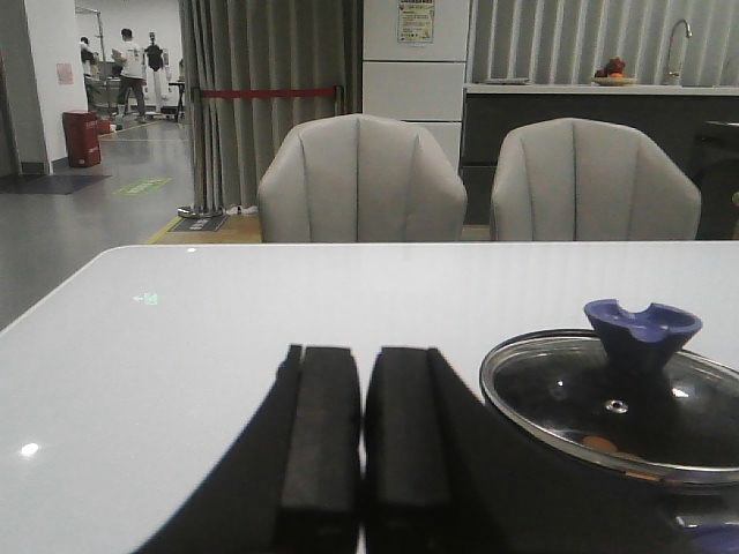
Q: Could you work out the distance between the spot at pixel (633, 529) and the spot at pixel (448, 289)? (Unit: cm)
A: 67.8 cm
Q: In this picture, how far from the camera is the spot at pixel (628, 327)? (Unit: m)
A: 0.309 m
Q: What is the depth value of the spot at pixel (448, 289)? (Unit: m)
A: 0.736 m
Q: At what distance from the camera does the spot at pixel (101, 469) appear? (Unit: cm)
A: 39.4 cm
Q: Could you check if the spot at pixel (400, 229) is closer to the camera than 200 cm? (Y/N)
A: Y
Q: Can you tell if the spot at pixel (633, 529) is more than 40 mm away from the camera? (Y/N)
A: Y
